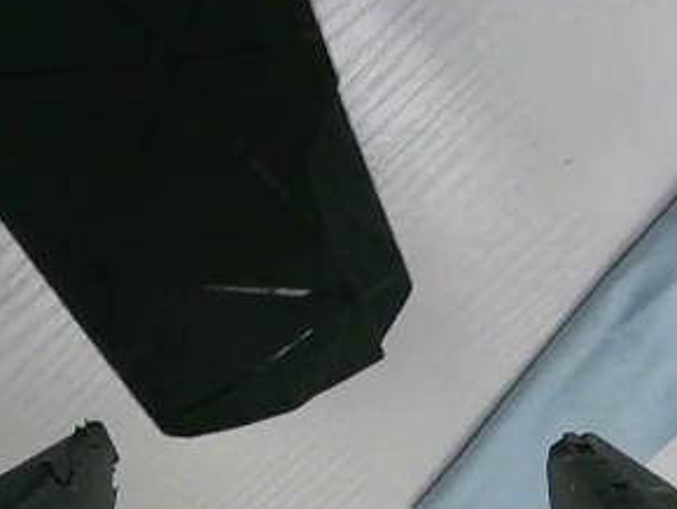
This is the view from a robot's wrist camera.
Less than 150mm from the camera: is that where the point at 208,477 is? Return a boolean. false
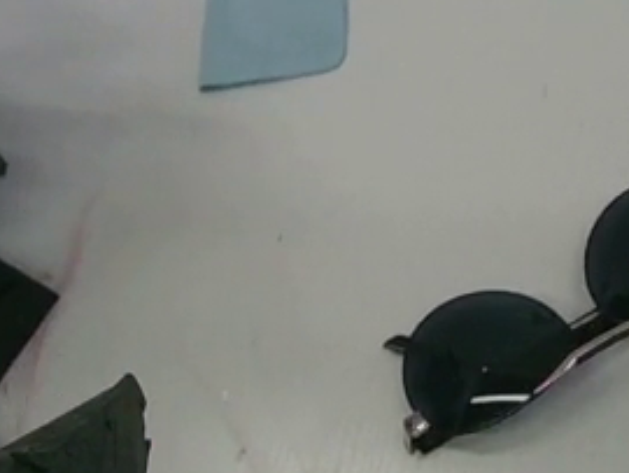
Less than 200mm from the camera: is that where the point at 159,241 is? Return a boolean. false
